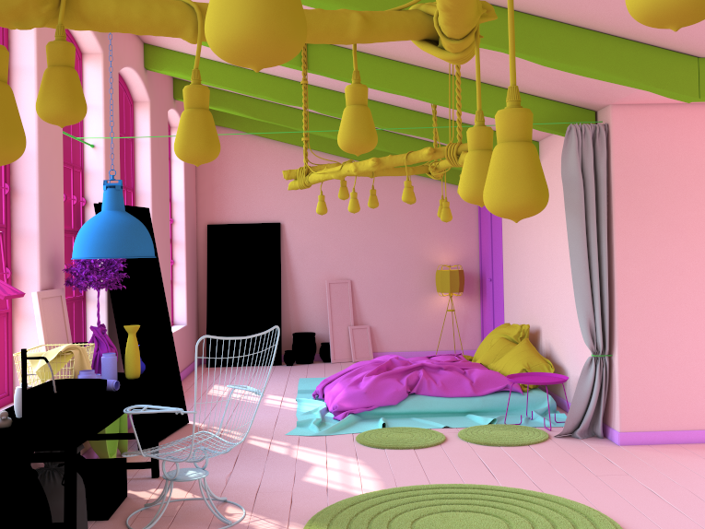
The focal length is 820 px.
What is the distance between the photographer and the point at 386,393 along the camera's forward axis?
8420mm

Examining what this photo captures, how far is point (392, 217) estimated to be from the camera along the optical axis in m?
13.0

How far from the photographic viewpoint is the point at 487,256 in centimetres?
1256

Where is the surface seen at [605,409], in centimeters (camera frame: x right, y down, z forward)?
(227, 130, 739)

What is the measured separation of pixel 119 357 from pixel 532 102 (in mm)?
4556

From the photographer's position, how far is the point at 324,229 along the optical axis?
13.0 m

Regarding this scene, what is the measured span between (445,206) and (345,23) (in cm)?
495

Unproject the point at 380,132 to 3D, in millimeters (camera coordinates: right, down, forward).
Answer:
(378, -1807, 11114)

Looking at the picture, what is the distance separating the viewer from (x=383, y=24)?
1976mm

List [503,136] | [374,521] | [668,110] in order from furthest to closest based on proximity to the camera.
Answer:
[668,110] → [374,521] → [503,136]

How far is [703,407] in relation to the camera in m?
7.09

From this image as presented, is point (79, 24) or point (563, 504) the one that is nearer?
point (79, 24)

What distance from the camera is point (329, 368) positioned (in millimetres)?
12165

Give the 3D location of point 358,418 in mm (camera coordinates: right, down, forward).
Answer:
(65, 1559, 8316)

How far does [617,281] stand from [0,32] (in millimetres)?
5236

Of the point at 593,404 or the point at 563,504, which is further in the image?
the point at 593,404

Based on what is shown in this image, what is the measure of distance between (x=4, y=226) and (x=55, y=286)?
644 mm

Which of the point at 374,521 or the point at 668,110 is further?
the point at 668,110

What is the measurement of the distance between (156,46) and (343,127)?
25.6 ft

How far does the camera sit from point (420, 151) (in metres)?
6.32

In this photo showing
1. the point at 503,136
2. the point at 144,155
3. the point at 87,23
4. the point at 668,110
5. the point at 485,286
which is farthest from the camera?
the point at 485,286

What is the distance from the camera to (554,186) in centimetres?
880

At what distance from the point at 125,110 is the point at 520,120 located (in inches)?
338
